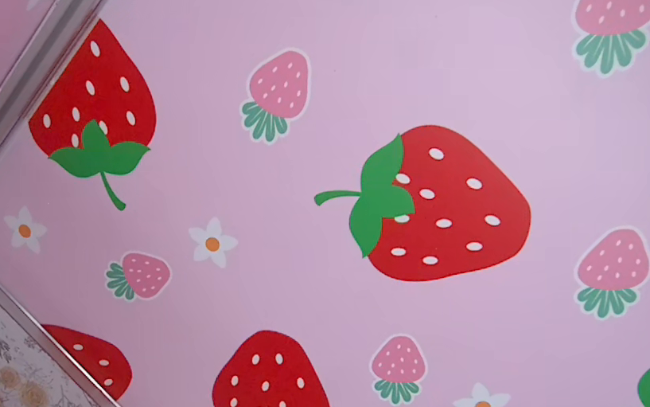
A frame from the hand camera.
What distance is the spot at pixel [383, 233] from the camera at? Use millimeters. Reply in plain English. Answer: Looking through the camera, the spot at pixel [383, 233] is about 617 millimeters away.
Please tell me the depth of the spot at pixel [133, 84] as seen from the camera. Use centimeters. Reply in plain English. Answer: The camera is separated from the spot at pixel [133, 84] by 59.3 centimeters.
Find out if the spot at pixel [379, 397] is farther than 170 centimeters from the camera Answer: No
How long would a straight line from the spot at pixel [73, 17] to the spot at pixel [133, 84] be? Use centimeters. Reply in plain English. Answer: Measured point to point, the spot at pixel [73, 17] and the spot at pixel [133, 84] are 8.9 centimeters apart.
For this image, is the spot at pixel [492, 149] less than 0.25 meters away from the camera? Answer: No
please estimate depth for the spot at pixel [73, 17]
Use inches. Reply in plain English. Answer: The spot at pixel [73, 17] is at a depth of 21.5 inches.
